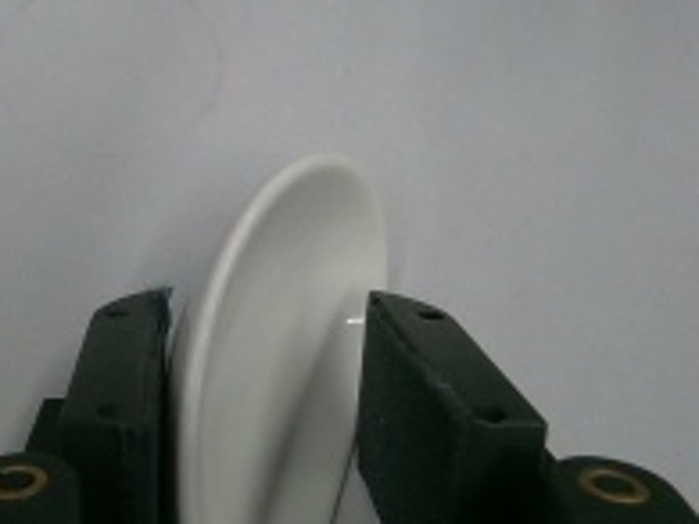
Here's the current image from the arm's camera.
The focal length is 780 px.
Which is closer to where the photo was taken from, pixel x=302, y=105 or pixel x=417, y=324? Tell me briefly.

The closer one is pixel x=417, y=324.

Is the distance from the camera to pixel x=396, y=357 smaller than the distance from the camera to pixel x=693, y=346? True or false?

true

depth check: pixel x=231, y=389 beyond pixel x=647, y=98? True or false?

false

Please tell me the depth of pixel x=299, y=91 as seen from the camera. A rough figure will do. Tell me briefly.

Roughly 14cm from the viewpoint.

